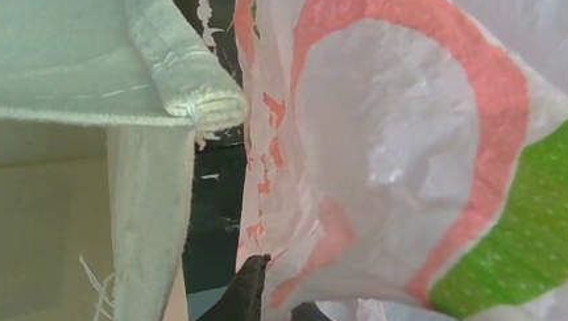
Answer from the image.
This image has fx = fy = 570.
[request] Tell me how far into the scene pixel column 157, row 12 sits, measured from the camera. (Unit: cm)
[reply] It's 13.1 centimeters away.
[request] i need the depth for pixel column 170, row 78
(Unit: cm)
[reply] It's 10.1 centimeters away.
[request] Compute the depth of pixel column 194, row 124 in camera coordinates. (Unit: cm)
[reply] The depth is 9.3 centimeters.
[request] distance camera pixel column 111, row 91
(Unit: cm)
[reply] About 11.1 centimeters from the camera.
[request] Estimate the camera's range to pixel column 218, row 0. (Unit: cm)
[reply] That's 33.4 centimeters.
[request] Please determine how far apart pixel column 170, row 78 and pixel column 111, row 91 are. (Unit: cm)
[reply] I get 1.6 centimeters.
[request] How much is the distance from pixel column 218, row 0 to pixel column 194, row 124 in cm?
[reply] My estimate is 25.7 centimeters.
